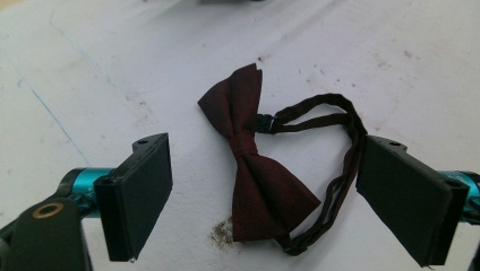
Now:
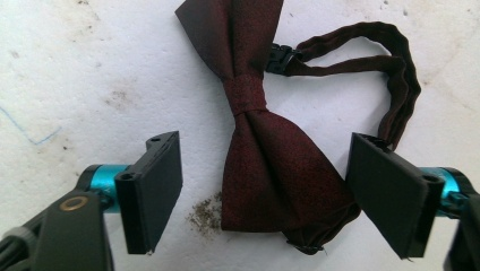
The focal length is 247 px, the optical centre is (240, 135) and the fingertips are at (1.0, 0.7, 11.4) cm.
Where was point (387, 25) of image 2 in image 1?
[335, 94]
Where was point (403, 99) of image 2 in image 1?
[356, 140]
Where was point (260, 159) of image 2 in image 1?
[255, 185]
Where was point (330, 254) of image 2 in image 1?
[320, 262]
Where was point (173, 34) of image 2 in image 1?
[196, 115]
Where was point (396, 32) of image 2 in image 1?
[342, 98]
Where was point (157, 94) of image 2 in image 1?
[187, 153]
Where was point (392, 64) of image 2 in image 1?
[345, 118]
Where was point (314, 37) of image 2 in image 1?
[287, 107]
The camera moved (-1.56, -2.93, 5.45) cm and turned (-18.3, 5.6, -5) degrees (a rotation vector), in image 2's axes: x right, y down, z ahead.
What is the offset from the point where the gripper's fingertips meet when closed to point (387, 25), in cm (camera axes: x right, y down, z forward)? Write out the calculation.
Same point in image 1: (335, 94)
Lens distortion: small
Corrected for the turn = (335, 94) rotated by (18.3, -5.6, 5) degrees = (323, 17)
Parallax in x = 323 - 387 = -64 px
Pixels from centre = 323 - 240 = 83 px
Depth = (focal length * move right - pixels from centre * move ahead) / parallax = (247 * (-1.56) - 83 * 5.45) / (-64) = (-385.32 - 452.35) / (-64) = -837.67 / (-64) = 13.1 cm
Right of the camera = (x - centre x) * depth / focal length = (387 - 240) * 13.1 / 247 = 7.8 cm
Down from the camera = (y - centre y) * depth / focal length = (25 - 135) * 13.1 / 247 = -5.8 cm
Offset = (right, down, depth) - fingertips = (7.8, -5.8, 13.1) - (1.0, 0.7, 11.4) = (6.8, -6.5, 1.7) cm
Would the fingertips close on that exact spot? no
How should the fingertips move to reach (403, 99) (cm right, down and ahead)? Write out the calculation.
Same point in image 1: (356, 140)
Lens distortion: small
Corrected for the turn = (356, 140) rotated by (18.3, -5.6, 5) degrees = (334, 70)
Parallax in x = 334 - 403 = -69 px
Pixels from centre = 334 - 240 = 94 px
Depth = (focal length * move right - pixels from centre * move ahead) / parallax = (247 * (-1.56) - 94 * 5.45) / (-69) = (-385.32 - 512.3) / (-69) = -897.62 / (-69) = 13.0 cm
Right of the camera = (x - centre x) * depth / focal length = (403 - 240) * 13.0 / 247 = 8.6 cm
Down from the camera = (y - centre y) * depth / focal length = (99 - 135) * 13.0 / 247 = -1.9 cm
Offset = (right, down, depth) - fingertips = (8.6, -1.9, 13.0) - (1.0, 0.7, 11.4) = (7.6, -2.6, 1.6) cm
Would the fingertips close on that exact spot? no
